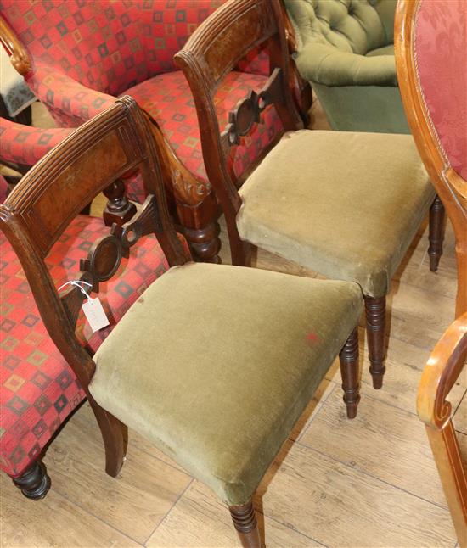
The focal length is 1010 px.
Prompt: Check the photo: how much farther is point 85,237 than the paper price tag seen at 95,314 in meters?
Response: 0.28 m

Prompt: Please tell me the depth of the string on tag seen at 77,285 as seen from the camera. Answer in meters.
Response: 1.78 m

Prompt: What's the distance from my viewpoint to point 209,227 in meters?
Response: 2.38 m

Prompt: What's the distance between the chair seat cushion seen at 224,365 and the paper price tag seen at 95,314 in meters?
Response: 0.26 m

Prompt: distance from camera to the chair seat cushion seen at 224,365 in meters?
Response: 1.76 m

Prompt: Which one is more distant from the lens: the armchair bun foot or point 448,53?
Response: the armchair bun foot

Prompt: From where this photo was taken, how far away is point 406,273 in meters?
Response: 2.45 m

